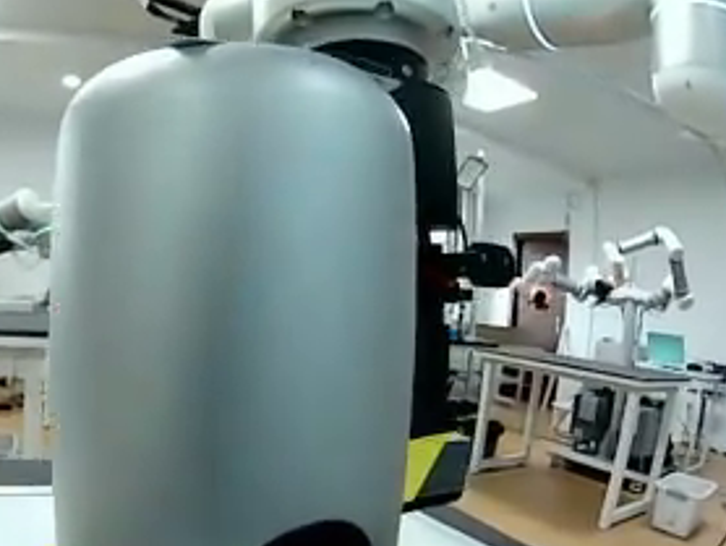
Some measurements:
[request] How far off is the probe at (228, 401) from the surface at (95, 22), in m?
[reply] 3.78 m
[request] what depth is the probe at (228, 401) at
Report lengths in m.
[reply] 0.07 m
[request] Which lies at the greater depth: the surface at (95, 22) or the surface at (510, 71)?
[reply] The surface at (510, 71)
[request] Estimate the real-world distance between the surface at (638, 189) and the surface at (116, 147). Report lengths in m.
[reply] 6.20 m
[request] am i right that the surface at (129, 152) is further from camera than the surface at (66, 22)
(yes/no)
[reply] No
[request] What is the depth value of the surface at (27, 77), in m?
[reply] 3.53 m
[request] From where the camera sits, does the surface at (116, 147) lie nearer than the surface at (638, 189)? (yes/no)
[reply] Yes
